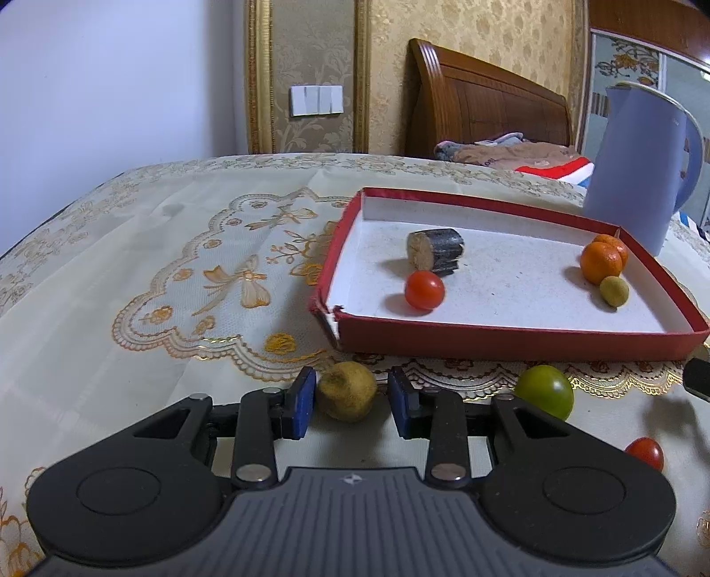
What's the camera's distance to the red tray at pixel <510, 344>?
approx. 0.17 meters
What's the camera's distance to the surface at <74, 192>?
approx. 0.59 meters
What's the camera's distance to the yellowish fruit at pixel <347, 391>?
approx. 0.14 meters
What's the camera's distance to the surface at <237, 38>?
approx. 0.66 meters
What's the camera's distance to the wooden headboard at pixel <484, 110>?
approx. 1.25 meters
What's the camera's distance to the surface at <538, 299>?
approx. 0.24 meters
